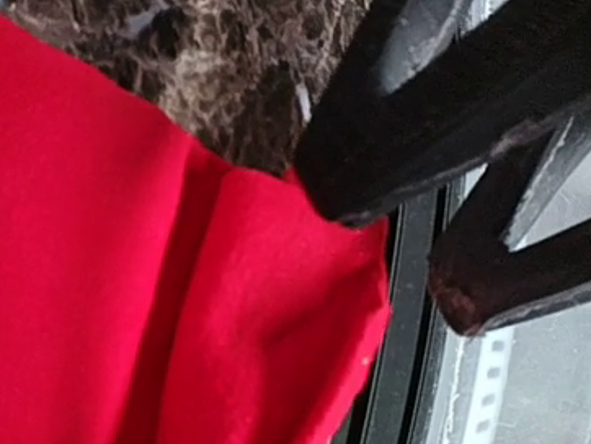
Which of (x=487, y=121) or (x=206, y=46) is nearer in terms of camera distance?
(x=487, y=121)

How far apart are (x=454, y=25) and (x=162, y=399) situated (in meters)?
0.070

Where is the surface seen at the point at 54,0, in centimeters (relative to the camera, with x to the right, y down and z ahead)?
(-3.5, -3.3, 7.4)

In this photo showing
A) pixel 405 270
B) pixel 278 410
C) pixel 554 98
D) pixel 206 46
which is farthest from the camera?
pixel 405 270

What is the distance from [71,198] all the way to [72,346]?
0.069ft

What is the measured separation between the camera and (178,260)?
0.286 feet

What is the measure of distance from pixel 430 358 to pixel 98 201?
0.127 m

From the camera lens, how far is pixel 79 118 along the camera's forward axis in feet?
0.241

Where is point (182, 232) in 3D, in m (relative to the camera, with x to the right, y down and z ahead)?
(-0.018, 0.002, 0.088)

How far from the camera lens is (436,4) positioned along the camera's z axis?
6.7 cm

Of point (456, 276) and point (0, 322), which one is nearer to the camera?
point (0, 322)

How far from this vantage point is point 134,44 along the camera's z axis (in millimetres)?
86

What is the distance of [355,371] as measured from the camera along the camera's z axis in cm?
7.9

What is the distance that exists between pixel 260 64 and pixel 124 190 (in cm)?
4.3

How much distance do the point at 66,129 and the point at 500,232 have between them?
69mm

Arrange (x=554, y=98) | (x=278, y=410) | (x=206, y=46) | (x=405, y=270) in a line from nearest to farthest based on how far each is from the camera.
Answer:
(x=554, y=98), (x=278, y=410), (x=206, y=46), (x=405, y=270)

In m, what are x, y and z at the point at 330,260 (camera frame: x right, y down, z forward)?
(0.006, 0.006, 0.088)

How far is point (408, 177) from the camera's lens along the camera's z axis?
0.203 ft

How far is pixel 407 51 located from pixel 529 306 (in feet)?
0.136

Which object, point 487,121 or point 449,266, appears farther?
point 449,266

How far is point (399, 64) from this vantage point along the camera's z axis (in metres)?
0.068

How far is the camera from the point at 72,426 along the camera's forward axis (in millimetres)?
73

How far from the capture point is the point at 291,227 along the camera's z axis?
0.286ft
